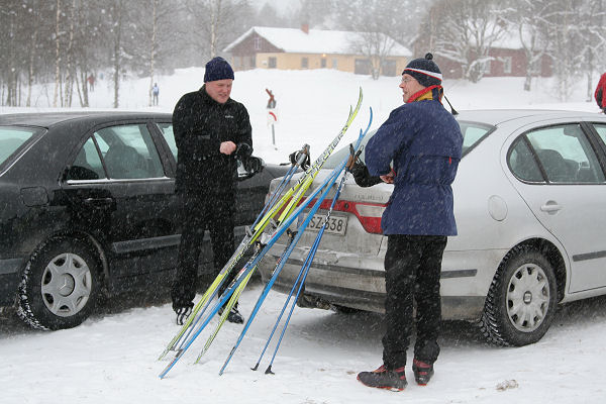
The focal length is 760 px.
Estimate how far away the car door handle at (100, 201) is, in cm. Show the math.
Edges: (83, 201), (113, 201)
Actual span ≈ 21.4 cm
Span in the image = 113 − 83 = 30 px
Distance = focal length × actual span / span in the image = 760 × 21.4 / 30 = 542.1 cm
